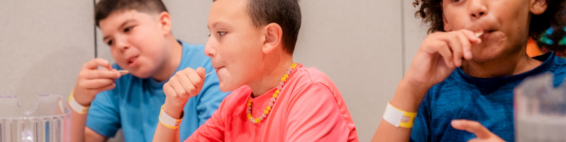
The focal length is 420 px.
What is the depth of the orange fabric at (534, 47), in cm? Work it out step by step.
Opposite edges: (529, 38), (542, 54)
True size ≈ 6.8 cm
Size in the image = sqrt((542 - 529)^2 + (54 - 38)^2) = 21 px
Depth = focal length * true size / size in the image = 420 * 6.8 / 21 = 136.0 cm
